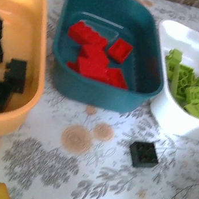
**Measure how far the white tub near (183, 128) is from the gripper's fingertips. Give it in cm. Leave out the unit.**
27.2

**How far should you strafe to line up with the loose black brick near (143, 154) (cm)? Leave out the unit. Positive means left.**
-3.5

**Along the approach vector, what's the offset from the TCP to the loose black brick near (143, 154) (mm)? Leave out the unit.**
176

